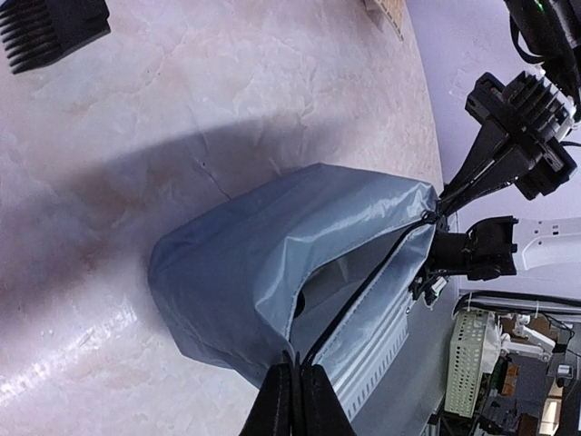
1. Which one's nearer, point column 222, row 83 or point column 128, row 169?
point column 128, row 169
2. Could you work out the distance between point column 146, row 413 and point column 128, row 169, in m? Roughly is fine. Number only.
0.14
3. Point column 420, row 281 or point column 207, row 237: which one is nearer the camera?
point column 207, row 237
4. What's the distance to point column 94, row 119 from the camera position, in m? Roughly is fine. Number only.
0.14
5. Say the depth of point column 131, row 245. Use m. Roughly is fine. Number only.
0.15
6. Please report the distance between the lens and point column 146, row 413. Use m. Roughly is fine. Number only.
0.15
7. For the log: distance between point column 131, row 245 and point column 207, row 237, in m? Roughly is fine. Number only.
0.04
